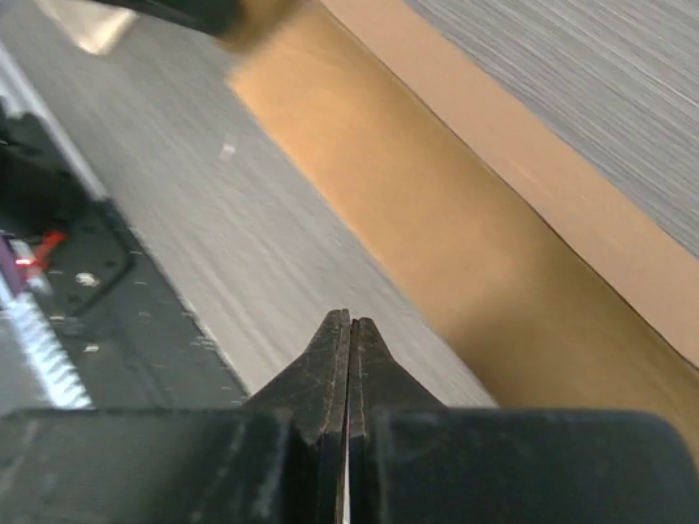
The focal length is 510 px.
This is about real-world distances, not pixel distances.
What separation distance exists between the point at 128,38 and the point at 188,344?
283mm

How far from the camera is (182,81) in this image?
426 mm

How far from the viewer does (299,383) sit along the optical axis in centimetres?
9.3

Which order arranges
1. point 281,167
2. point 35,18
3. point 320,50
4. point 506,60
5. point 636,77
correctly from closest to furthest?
point 320,50, point 636,77, point 506,60, point 281,167, point 35,18

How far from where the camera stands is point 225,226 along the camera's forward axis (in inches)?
15.03

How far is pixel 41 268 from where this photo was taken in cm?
41.7

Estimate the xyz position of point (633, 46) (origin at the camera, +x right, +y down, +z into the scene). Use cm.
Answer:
(18.1, -13.8, 32.1)

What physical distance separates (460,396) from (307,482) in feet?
0.90

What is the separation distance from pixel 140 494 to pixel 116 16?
518mm

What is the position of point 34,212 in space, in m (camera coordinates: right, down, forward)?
(-0.237, -0.037, 0.387)

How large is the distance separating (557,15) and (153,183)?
1.056 feet

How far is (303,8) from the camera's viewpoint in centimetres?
17.4

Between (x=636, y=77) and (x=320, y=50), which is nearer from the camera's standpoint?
(x=320, y=50)

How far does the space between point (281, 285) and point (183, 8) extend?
21.7 cm

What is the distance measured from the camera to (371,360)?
0.11 m

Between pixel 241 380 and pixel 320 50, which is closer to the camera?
pixel 320 50

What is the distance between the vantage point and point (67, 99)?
46.1 centimetres

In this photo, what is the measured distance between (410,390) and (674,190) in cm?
28.0

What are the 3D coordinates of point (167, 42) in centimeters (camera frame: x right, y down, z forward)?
(-15.6, -18.8, 44.0)

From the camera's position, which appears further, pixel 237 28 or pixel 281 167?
pixel 281 167

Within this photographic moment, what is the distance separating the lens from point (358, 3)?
153mm

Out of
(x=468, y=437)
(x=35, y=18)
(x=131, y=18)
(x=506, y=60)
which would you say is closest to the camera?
(x=468, y=437)

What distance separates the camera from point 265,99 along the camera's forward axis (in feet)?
0.58
